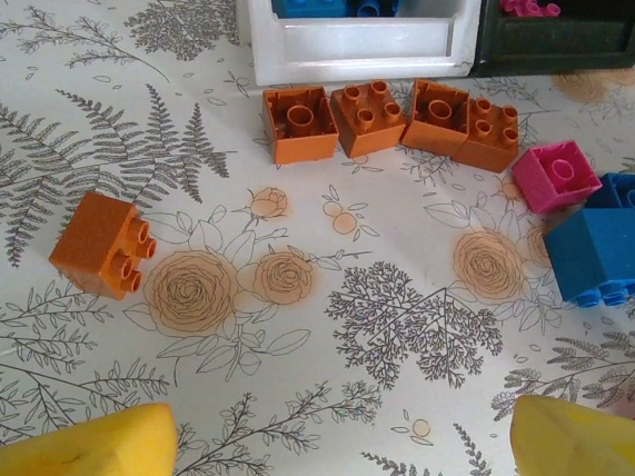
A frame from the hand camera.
Sweeping your gaze from the left side of the picture, which of the blue brick @ column 599, row 251 or the orange brick @ column 100, row 250 would you notice earlier?
Answer: The orange brick.
Would it be wrong to say the blue brick @ column 599, row 251 is in the left half of the picture?
Answer: Yes.
Which image half, right or left, should the arm drop a lid in so it shares a side with the magenta brick @ column 555, row 176?
Answer: Right.
Which way should the wrist camera pan, left or right, to bring the orange brick @ column 100, row 250 to the middle of the image?
Answer: Left.
Rotating the image by a full turn, which half holds the magenta brick @ column 555, row 176, left or right?
Answer: Right.
